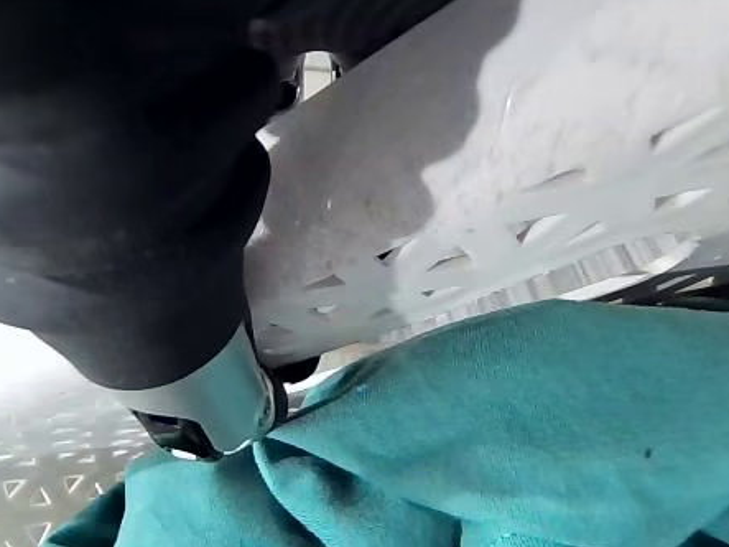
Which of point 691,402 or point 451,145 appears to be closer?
point 451,145

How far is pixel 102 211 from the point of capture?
0.043 metres

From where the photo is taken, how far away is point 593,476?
0.090m

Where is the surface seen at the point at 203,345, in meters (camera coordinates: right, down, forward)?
(-0.022, 0.010, 0.067)

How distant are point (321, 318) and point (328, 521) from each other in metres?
0.040

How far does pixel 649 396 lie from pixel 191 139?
8.6 centimetres

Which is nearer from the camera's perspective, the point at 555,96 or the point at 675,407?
the point at 555,96

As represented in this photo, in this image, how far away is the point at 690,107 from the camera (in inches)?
2.10

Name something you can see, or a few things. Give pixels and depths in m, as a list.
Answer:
- teal cloth [203, 524]: 0.108 m

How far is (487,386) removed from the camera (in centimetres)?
9.2

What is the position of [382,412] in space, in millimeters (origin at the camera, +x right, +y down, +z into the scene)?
(3, 27, 95)

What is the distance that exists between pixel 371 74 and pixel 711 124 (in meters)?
0.039

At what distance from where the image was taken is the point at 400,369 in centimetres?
9.7

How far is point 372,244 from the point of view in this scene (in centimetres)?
6.7

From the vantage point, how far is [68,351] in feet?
0.198

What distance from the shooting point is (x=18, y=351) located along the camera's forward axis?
8.2cm

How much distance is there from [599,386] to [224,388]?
2.55 inches
